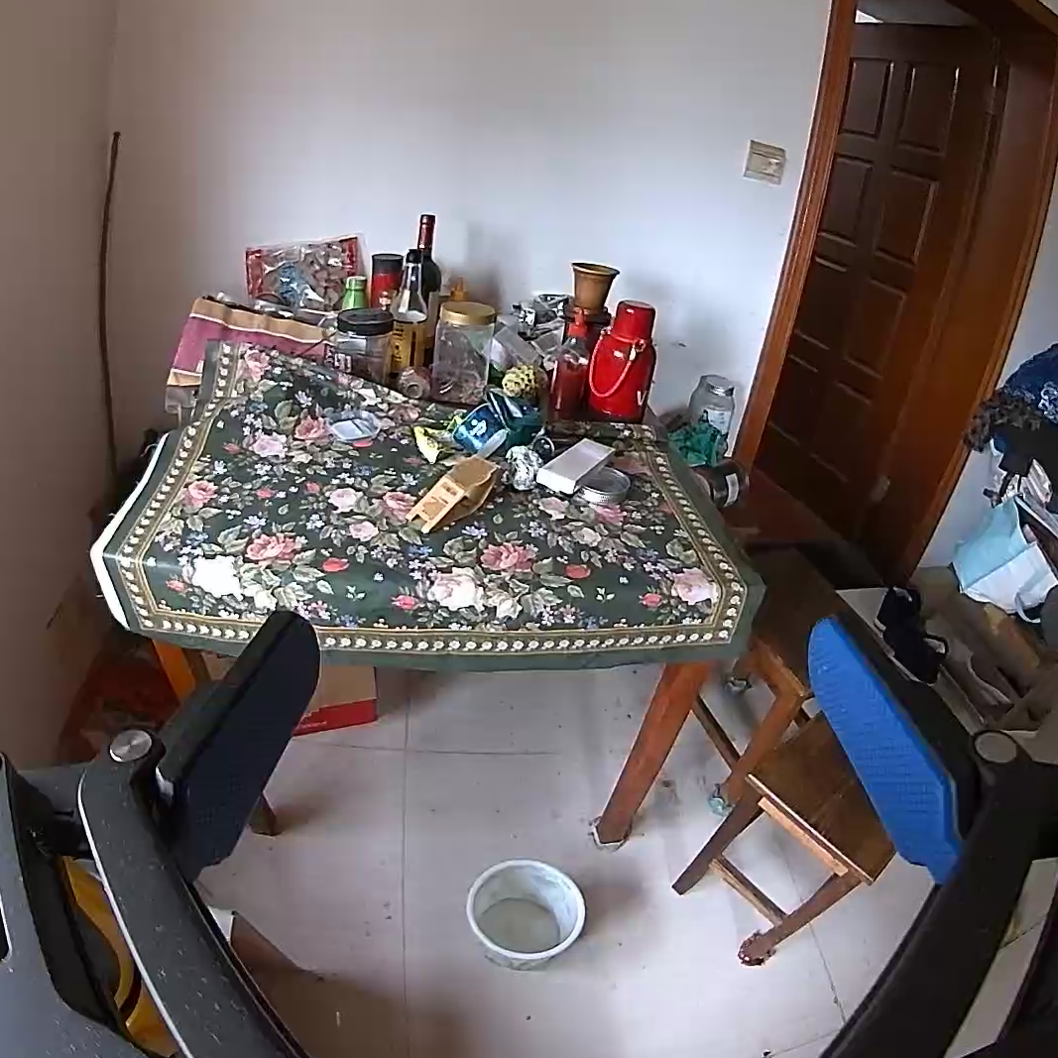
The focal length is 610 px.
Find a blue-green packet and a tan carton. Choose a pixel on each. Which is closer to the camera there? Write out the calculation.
Blue-green packet: at (486, 426), depth ~ 80.4 cm
Tan carton: at (451, 494), depth ~ 69.2 cm
Comparison: 69.2 < 80.4
Closer: tan carton
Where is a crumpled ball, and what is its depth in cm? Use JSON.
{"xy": [521, 466], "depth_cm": 75.9}
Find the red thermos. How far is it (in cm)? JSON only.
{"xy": [625, 377], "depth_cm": 95.9}
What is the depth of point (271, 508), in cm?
65.8
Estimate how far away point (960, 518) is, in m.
1.698
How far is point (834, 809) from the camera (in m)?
0.672
